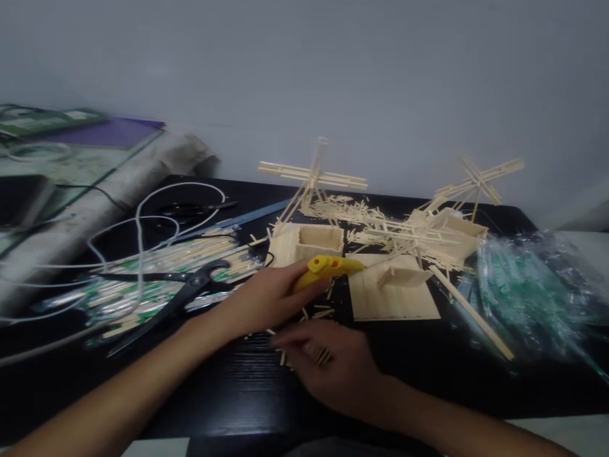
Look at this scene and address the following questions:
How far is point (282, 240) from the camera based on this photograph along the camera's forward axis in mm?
489

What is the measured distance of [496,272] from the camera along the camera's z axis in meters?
0.38

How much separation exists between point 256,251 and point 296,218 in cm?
14.2

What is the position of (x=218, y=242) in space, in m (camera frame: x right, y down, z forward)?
(-0.156, 0.037, 0.480)

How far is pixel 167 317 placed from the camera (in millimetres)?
359

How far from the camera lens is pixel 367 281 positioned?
413 mm

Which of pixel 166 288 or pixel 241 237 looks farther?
pixel 241 237

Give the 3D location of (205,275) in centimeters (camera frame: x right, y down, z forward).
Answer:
(-15.2, 10.0, 40.4)

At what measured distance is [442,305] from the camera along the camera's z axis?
1.234 ft

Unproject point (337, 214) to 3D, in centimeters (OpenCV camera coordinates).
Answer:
(8.2, -4.4, 56.0)

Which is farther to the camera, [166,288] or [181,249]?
[181,249]

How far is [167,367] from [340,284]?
26.0 centimetres

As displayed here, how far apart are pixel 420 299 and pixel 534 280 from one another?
0.23m

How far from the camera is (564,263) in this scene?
0.43m

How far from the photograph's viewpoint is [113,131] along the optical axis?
2.227 ft

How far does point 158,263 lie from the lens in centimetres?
44.7

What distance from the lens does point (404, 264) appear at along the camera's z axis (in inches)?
17.47

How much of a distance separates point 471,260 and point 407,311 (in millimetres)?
222

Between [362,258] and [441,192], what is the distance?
0.27 meters

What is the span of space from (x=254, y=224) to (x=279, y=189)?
203 millimetres
